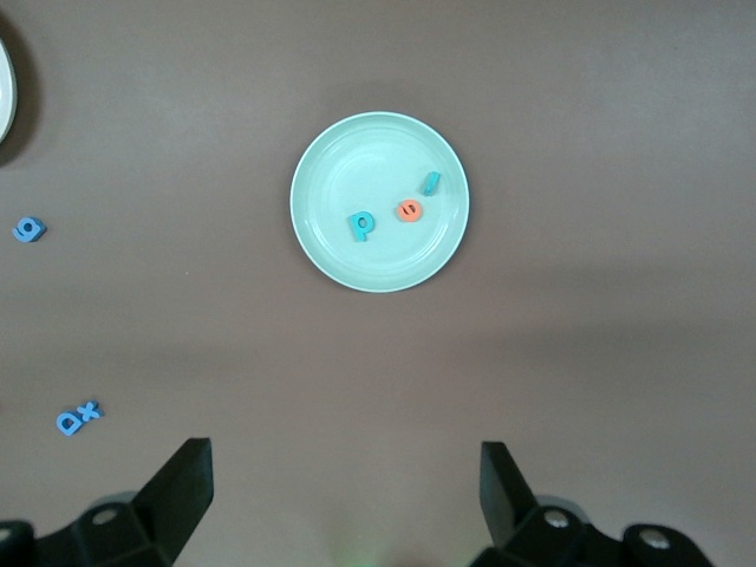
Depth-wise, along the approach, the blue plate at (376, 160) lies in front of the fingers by 37.3 centimeters.
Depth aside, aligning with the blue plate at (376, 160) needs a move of 0.9 centimeters to the right and 15.9 centimeters up.
